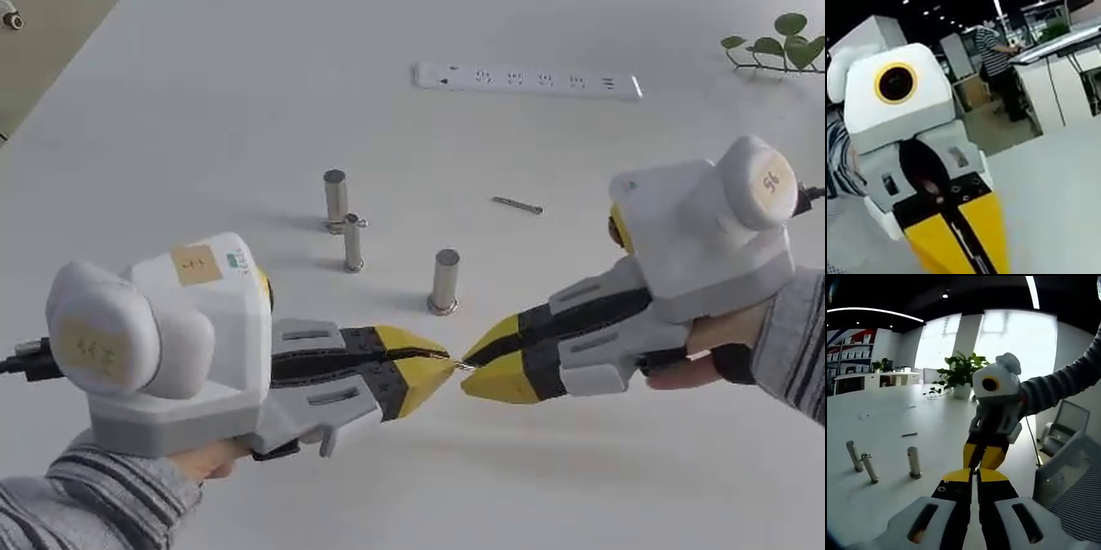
Work out how far the spot at column 1036, row 110 is from the camera's viewpoint.
Answer:
Around 206.9 centimeters.
So which is further, the spot at column 1092, row 126 or the spot at column 998, row 7?
Answer:
The spot at column 998, row 7.
Which one is farther, camera-wise: the spot at column 1093, row 181 or the spot at column 988, row 210?
Answer:
The spot at column 1093, row 181.
Between the spot at column 988, row 99 and the spot at column 1036, row 110, what's the distance?
Answer:
Around 298.4 centimeters.
What is the distance between the camera and the spot at column 1045, row 273?
Answer:
Around 22.5 centimeters.
Please tell me the depth of the spot at column 988, row 99 as seen from the camera.
Answer:
Around 501.4 centimeters.
